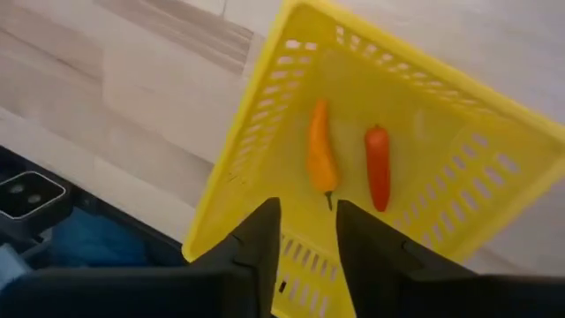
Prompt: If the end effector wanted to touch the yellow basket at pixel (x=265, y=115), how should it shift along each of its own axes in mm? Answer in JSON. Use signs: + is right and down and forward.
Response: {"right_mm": -20, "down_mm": -27, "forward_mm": 44}

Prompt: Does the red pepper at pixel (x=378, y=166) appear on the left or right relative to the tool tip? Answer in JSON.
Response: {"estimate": "right"}

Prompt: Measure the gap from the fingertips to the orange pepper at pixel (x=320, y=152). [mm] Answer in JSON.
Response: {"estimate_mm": 62}

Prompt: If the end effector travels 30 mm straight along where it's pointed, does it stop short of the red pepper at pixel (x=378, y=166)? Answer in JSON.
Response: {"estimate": true}

